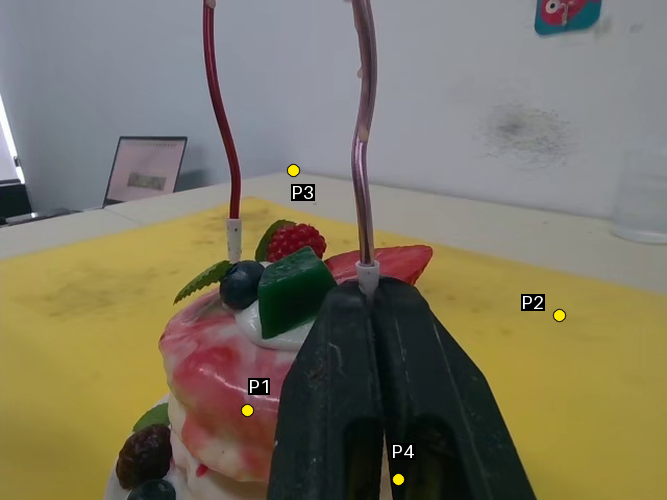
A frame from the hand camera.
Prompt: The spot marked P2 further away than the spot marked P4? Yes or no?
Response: yes

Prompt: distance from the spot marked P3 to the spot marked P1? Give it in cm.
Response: 80.8 cm or so.

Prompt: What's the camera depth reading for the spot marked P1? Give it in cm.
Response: About 9.6 cm from the camera.

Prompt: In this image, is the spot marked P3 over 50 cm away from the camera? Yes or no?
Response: yes

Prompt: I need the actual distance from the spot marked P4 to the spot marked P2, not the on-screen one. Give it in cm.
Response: Approximately 24.7 cm.

